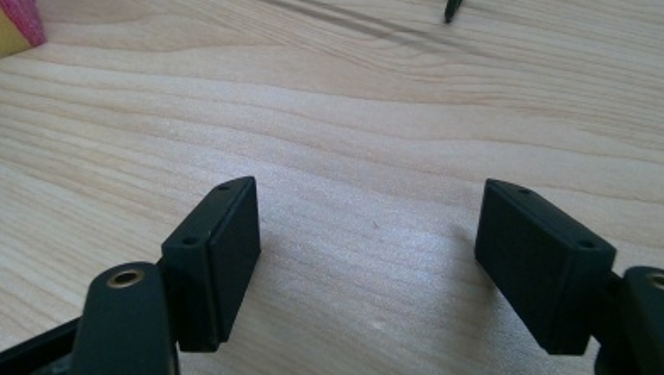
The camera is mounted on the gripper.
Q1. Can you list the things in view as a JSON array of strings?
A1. ["two black gripper fingers", "light wood-grain surface", "pink and yellow object at the edge", "thin dark tip at the top edge"]

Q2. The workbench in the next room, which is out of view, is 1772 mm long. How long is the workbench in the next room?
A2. The workbench in the next room is 1772 mm long.

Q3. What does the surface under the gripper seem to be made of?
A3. Light wood or wood-look laminate

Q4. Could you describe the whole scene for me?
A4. Two black gripper fingers are held apart over a pale wood-grain surface, with nothing between them. Part of a pink and yellow object shows in the top left corner, and a thin dark tip pokes in at the top edge.

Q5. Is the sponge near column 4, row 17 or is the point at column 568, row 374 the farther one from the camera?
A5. The sponge near column 4, row 17, by depth.

